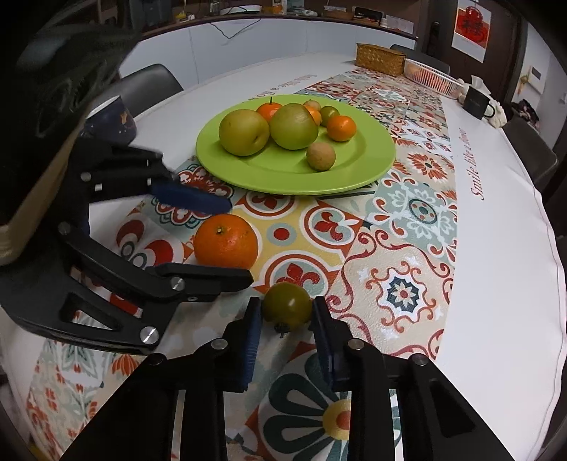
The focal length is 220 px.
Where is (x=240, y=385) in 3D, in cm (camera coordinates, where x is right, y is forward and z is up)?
(-1.6, 6.4, -5.0)

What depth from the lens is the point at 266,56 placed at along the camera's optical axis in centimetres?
102.0

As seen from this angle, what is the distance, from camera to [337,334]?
0.286 ft

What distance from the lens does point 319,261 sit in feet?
0.498

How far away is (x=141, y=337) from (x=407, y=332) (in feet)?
0.489

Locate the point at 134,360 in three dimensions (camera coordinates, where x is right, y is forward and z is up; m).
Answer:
(-0.107, 0.109, -0.081)

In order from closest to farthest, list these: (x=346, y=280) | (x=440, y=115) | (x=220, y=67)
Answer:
(x=346, y=280) → (x=440, y=115) → (x=220, y=67)

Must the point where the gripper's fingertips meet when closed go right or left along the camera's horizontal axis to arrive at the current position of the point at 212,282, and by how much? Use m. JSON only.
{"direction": "left", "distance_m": 0.040}

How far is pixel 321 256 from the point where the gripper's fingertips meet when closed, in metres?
0.044

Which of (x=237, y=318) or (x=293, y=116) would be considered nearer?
(x=237, y=318)

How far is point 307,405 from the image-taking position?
3.97 inches

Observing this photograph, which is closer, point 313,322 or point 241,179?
point 313,322

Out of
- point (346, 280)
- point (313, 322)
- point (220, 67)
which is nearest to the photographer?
point (313, 322)

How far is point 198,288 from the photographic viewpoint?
3.93 inches

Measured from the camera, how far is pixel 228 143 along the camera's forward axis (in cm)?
18.5

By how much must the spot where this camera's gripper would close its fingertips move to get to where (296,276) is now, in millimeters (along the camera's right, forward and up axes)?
(6, 17, 15)

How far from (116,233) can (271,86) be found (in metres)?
0.394

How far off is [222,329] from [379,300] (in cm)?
10.5

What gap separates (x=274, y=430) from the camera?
0.092 meters

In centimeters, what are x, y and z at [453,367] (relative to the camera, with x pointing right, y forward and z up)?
(12.0, 10.3, -8.8)

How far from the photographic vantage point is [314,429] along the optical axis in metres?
0.092

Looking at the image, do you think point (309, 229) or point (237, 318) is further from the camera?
point (309, 229)

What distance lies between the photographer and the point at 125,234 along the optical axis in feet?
0.547

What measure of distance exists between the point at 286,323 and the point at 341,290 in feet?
0.156

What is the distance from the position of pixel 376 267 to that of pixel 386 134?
6.63 inches

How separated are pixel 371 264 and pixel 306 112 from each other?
150 mm

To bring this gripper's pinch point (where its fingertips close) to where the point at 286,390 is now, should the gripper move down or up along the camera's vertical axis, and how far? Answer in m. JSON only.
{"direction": "down", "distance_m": 0.048}
